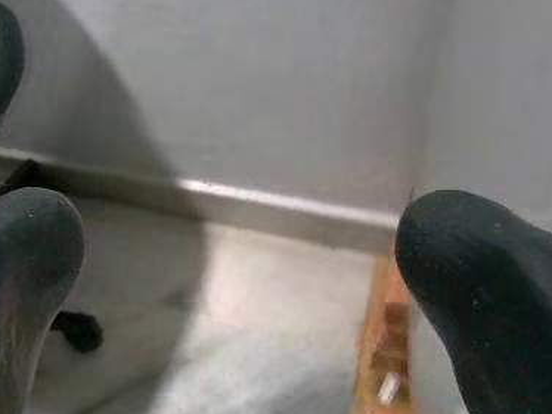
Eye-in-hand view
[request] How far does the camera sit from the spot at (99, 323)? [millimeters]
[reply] 886 mm
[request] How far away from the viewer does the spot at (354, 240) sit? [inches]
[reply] 37 in
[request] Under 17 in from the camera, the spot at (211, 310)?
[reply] No
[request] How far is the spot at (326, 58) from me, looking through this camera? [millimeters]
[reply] 737 mm
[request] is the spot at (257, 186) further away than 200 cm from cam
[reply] No
